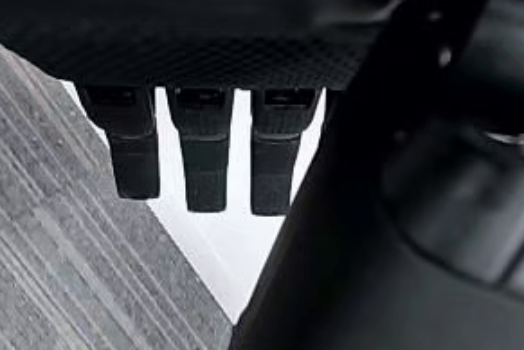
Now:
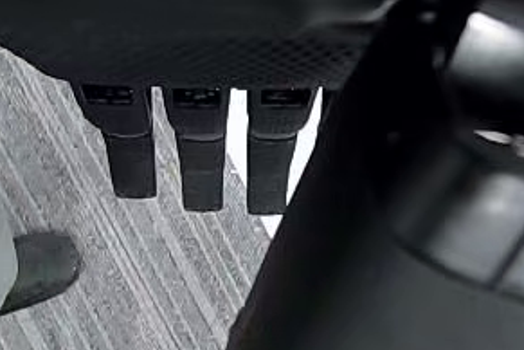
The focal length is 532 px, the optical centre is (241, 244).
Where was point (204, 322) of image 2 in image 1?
[124, 334]
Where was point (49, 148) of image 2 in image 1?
out of view
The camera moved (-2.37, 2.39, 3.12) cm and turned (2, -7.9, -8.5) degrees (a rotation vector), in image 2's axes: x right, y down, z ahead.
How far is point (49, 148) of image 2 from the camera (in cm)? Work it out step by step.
Same point in image 1: out of view, so can't triangulate
Estimated depth ≈ 55.9 cm
